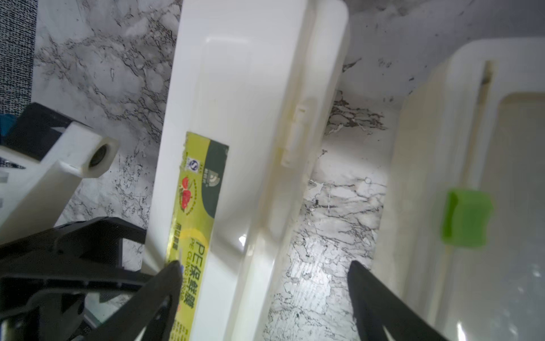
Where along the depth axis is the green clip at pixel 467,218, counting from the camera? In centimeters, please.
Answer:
I'd say 7.8 cm.
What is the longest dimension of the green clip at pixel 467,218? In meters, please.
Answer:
I'd say 0.022 m.
